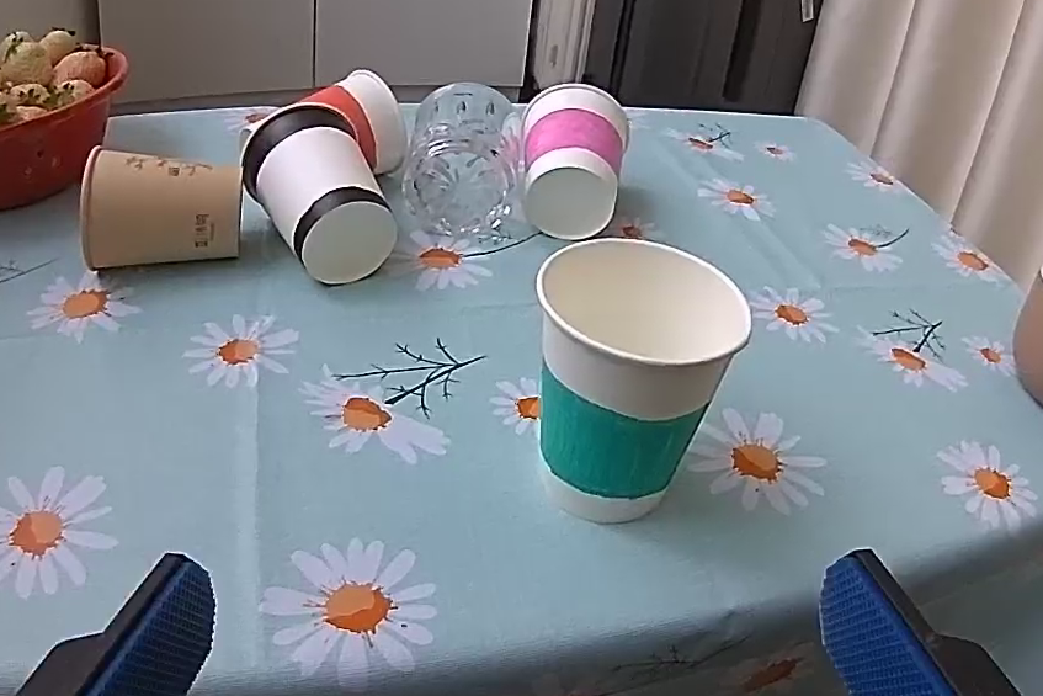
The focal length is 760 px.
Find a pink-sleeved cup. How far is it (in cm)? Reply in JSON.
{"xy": [575, 161], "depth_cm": 43.6}
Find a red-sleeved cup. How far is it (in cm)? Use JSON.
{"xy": [356, 112], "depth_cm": 45.5}
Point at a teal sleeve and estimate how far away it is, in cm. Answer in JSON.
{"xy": [622, 442], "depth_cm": 26.2}
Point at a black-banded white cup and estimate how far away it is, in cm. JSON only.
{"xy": [323, 198], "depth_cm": 37.2}
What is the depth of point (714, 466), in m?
0.326
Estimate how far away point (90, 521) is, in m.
0.259
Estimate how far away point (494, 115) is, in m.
0.456
